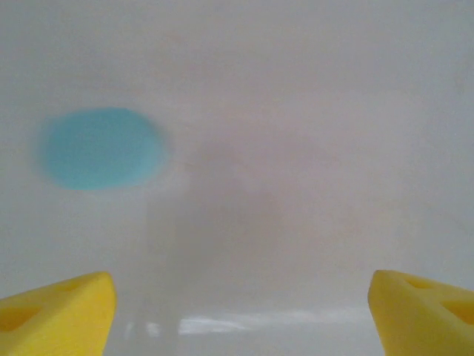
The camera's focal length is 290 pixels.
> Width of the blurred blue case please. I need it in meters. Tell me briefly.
The physical width of the blurred blue case comes out to 0.046 m.
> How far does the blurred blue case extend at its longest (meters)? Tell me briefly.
Lengthwise, the blurred blue case comes in at around 0.070 m.
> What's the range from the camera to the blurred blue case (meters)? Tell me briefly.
Looking through the camera, the blurred blue case is about 0.167 m away.
